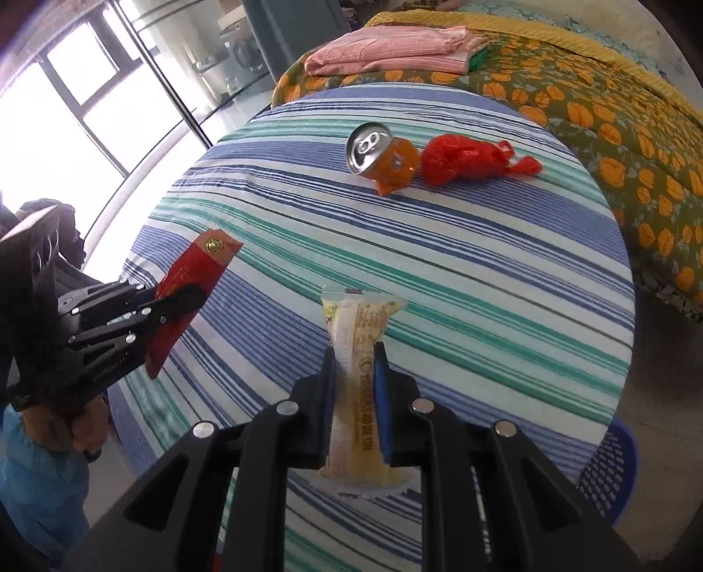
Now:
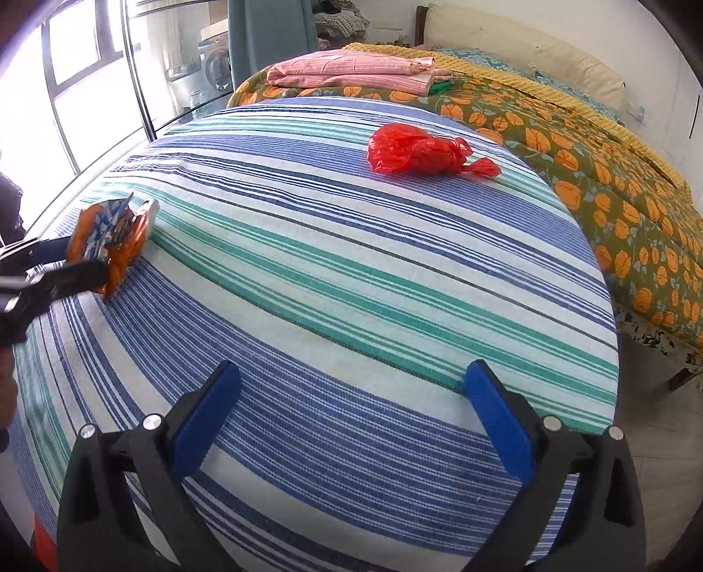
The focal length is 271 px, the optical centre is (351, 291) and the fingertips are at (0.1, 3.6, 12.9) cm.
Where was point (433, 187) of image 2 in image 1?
[481, 194]
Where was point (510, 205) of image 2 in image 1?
[551, 205]
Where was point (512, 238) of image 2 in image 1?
[550, 243]
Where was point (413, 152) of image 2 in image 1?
[461, 164]
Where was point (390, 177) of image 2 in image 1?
[443, 187]
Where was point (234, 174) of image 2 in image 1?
[303, 190]
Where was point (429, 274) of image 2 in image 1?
[477, 285]
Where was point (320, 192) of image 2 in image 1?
[384, 208]
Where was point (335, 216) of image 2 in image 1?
[402, 234]
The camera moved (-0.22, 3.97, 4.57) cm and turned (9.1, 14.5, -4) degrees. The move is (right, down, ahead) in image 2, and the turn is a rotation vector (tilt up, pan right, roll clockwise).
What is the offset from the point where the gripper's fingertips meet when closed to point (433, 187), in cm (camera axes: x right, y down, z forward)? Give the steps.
In image 1: (481, 194)
Lens distortion: large, but it mostly cancels out here
Without the rotation = (481, 194) rotated by (-9.1, -14.5, 4) degrees = (405, 252)
Disparity in y = 252 − 187 = 65 px
Pixels from centre = 252 − 291 = -39 px
Depth = (focal length × move down − pixels from centre × move ahead) ÷ disparity = (271 × 3.97 − (-39) × 4.57) ÷ 65 = (1075.87 − (-178.23)) ÷ 65 = 1254.1 ÷ 65 = 19.3 cm
Right of the camera ≈ 6.5 cm
Down from the camera ≈ -8.1 cm
Offset = (right, down, depth) − fingertips = (6.5, -8.1, 19.3) − (0.1, 3.6, 12.9) = (6.4, -11.7, 6.4) cm
Between the fingers? no
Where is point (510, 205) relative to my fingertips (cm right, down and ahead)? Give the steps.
In image 1: (551, 205)
Lens distortion: large, but it mostly cancels out here
Without the rotation = (551, 205) rotated by (-9.1, -14.5, 4) degrees = (459, 268)
Disparity in y = 268 − 205 = 63 px
Pixels from centre = 268 − 291 = -23 px
Depth = (focal length × move down − pixels from centre × move ahead) ÷ disparity = (271 × 3.97 − (-23) × 4.57) ÷ 63 = (1075.87 − (-105.11)) ÷ 63 = 1180.98 ÷ 63 = 18.7 cm
Right of the camera ≈ 13.2 cm
Down from the camera ≈ -7.1 cm
Offset = (right, down, depth) − fingertips = (13.2, -7.1, 18.7) − (0.1, 3.6, 12.9) = (13.1, -10.7, 5.8) cm
Between the fingers? no
